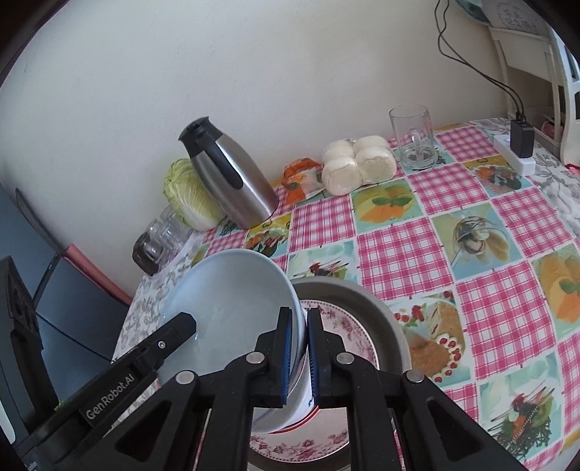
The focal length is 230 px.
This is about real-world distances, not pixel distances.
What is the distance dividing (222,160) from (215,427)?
40.0 centimetres

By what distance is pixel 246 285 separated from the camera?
153mm

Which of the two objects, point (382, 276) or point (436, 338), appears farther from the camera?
point (382, 276)

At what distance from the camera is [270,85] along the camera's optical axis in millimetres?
477

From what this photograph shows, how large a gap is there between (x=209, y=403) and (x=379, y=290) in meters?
0.258

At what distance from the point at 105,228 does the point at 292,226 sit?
1.039 m

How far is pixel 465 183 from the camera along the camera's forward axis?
0.985 feet

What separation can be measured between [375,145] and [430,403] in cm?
42.3

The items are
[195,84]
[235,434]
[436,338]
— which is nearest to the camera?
[235,434]

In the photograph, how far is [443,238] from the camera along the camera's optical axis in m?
0.269

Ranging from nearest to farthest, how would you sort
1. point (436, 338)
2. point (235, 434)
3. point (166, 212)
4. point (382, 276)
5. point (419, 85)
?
point (235, 434) → point (436, 338) → point (382, 276) → point (419, 85) → point (166, 212)

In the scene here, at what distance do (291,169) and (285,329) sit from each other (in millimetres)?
488

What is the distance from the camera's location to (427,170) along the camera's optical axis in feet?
1.221

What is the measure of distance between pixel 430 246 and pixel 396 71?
452mm

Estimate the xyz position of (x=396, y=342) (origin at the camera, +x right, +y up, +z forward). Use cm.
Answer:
(9.4, -9.3, 16.7)

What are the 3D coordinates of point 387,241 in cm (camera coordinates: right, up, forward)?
(14.6, -0.7, 31.8)

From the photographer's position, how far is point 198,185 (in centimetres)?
52.5

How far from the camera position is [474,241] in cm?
23.7

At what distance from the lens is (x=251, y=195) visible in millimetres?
489

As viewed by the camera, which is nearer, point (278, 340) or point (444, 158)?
point (278, 340)

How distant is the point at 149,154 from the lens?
0.620 meters

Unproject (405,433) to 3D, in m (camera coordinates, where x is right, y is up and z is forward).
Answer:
(0.035, -0.059, 0.042)
